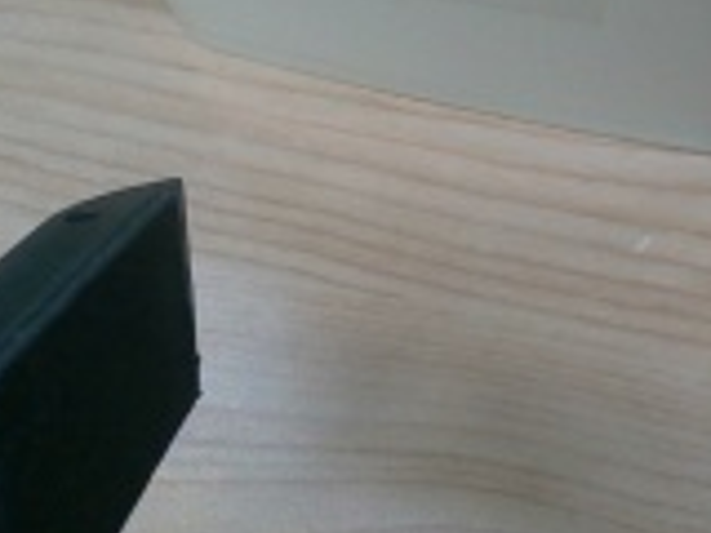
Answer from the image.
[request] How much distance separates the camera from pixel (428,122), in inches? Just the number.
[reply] 6.7
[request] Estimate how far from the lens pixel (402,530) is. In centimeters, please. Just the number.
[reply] 12.7
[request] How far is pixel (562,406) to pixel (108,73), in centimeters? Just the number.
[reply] 11.8
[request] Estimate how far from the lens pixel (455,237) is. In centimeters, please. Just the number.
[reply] 15.3
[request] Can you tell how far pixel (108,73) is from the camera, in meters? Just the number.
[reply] 0.199
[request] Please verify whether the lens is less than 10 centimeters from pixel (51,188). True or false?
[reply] False.
